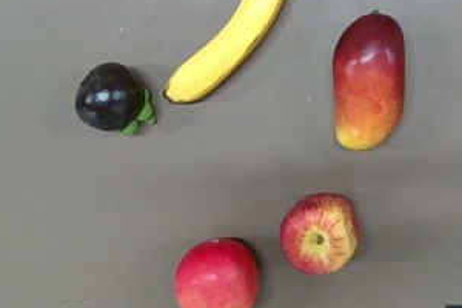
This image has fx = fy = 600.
> Is the apple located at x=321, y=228 too wide for fingers limited to a 30 mm opening? (Y/N)
Y.
> Which side of the image would the apple move toward on its way to the banana, the left or the right?
Left.
> with the apple as reference, is the banana up or down in the image
Up.
